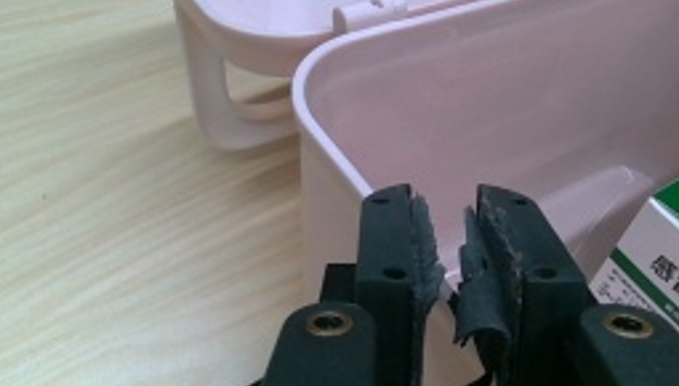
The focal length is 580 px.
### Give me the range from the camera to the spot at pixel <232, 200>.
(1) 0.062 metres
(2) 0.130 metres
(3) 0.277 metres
(3) 0.277 metres

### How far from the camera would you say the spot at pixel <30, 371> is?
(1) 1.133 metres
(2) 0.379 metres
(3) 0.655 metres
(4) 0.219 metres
(4) 0.219 metres

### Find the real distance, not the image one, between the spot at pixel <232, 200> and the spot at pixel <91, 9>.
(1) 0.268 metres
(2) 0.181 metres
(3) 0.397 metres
(2) 0.181 metres

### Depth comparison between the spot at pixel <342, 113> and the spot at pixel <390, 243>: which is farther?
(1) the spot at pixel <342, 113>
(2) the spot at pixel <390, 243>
(1) the spot at pixel <342, 113>

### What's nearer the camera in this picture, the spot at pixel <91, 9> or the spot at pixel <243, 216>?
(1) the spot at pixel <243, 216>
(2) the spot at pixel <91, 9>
(1) the spot at pixel <243, 216>

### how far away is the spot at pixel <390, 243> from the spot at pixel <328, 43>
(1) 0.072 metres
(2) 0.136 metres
(1) 0.072 metres

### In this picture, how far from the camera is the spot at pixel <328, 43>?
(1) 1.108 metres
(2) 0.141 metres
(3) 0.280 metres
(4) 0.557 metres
(2) 0.141 metres

